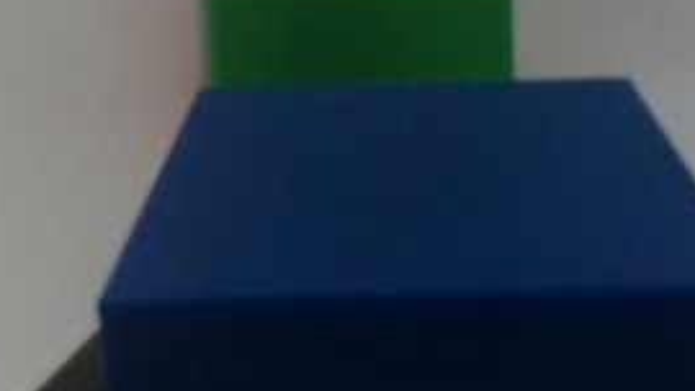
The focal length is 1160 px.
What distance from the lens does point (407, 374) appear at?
0.098 m

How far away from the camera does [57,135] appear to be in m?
0.281

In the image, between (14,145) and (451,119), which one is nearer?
(451,119)

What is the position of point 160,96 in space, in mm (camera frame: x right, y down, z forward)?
(-45, -24, 279)

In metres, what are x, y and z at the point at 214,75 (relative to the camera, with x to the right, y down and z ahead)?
(-0.024, -0.021, 0.209)

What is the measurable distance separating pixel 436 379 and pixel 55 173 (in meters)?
0.202

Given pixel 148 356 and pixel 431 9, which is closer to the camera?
pixel 148 356

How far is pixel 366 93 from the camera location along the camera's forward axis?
5.85 inches

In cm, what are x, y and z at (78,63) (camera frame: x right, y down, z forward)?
(-6.3, -3.1, 27.6)

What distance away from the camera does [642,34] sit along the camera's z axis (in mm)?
288

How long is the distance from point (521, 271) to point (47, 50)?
19.8cm

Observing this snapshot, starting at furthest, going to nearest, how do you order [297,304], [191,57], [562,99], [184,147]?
1. [191,57]
2. [562,99]
3. [184,147]
4. [297,304]

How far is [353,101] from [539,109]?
0.082 ft

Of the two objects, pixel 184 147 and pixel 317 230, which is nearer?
pixel 317 230

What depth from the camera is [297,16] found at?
0.210m

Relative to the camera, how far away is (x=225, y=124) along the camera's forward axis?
136 mm

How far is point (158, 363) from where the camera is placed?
0.096m

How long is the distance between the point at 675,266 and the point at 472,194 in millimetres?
24

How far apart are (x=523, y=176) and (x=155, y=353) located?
4.7cm

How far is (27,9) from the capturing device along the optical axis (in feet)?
0.892

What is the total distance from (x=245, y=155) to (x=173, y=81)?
15.6 centimetres

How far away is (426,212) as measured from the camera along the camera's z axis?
113 millimetres

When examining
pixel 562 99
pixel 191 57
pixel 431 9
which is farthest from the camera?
pixel 191 57
